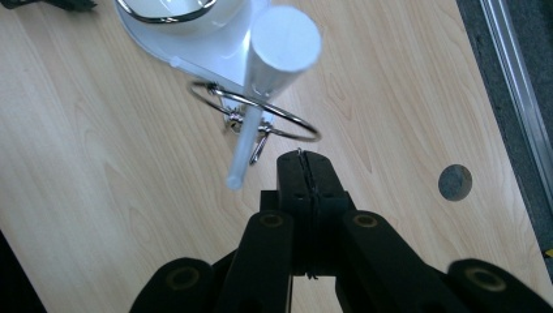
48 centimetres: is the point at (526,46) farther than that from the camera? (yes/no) yes
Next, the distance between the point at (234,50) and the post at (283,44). 27.5 centimetres
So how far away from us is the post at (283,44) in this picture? 8.0 centimetres
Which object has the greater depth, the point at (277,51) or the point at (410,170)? the point at (410,170)
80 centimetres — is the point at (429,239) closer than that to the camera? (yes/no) yes
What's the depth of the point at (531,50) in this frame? 108.5 centimetres
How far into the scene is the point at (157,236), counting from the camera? 33.2 centimetres
